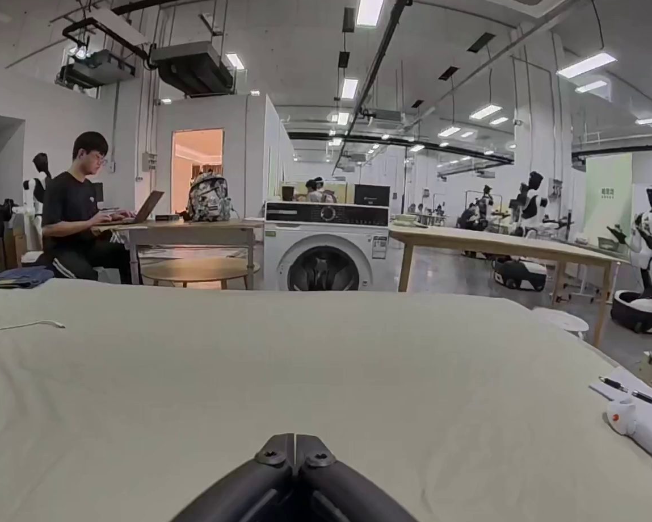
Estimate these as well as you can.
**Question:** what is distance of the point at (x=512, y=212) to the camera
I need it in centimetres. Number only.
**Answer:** 495

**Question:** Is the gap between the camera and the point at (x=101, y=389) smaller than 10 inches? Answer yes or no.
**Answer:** no

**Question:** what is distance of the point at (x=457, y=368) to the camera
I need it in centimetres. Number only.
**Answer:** 55

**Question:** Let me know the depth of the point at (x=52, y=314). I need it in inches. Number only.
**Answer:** 25

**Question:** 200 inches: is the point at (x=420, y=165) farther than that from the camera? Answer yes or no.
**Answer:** yes

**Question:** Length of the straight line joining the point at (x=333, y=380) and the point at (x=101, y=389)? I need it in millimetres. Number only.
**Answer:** 375

